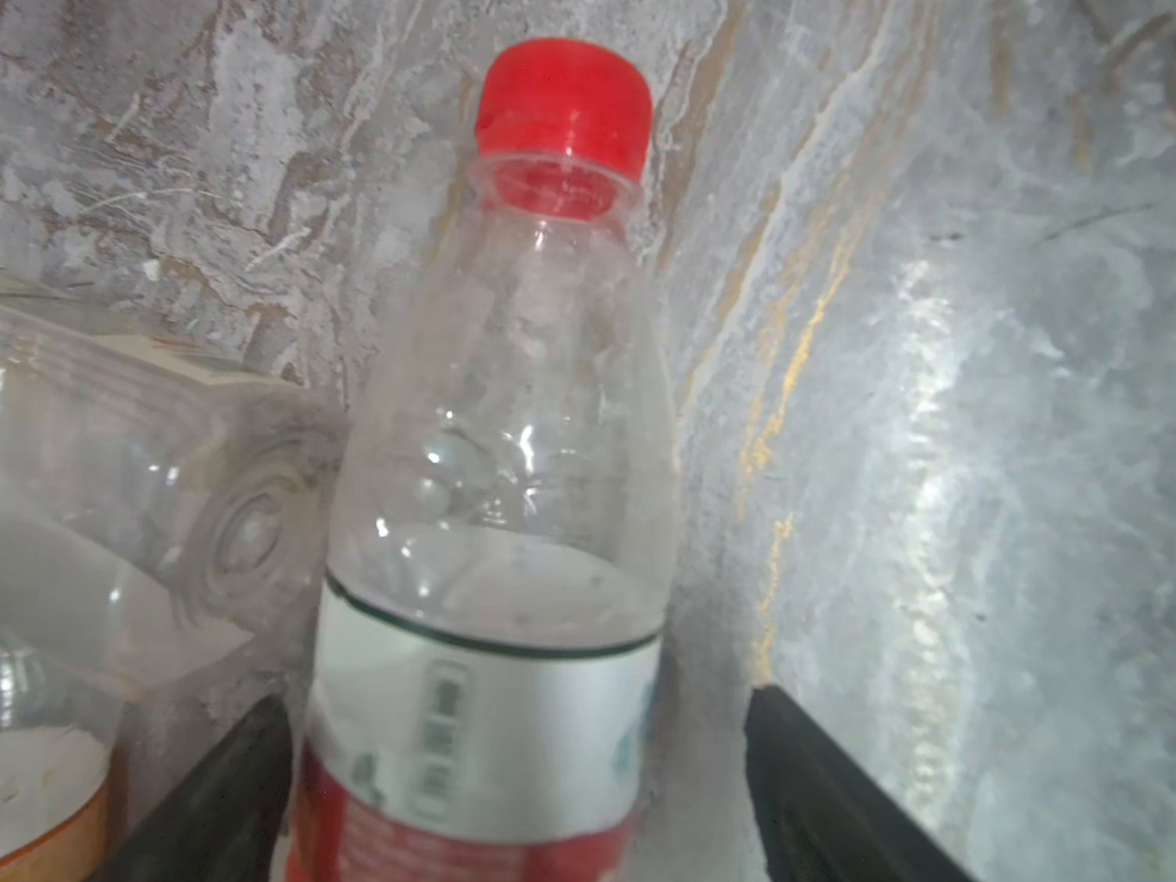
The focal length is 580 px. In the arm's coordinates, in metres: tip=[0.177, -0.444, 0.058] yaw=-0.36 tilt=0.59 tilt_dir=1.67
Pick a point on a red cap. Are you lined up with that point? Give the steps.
Red cap: pixel (566, 95)
Going straight down, the gripper lands at: (567, 633)
Error right in the image: about 0.008 m
Error up in the image: about 0.103 m
Image right, in the arm's axes = (cos(yaw), sin(yaw)) = (cos(-0.36), sin(-0.36)) = (0.936, -0.352)
Image up, in the arm's axes = (-sin(yaw), cos(yaw)) = (0.352, 0.936)
Move = error right * image right + error up * image up = 0.008 * (0.936, -0.352) + 0.103 * (0.352, 0.936) = (0.044, 0.094) m
New position = tip + move = (0.177, -0.444) + (0.044, 0.094) = (0.221, -0.350) m
Length of the move = sqrt(0.044^2 + 0.094^2) = 0.104 m
Lined up (within 0.02 m)? 0.104 >= 0.02, so no
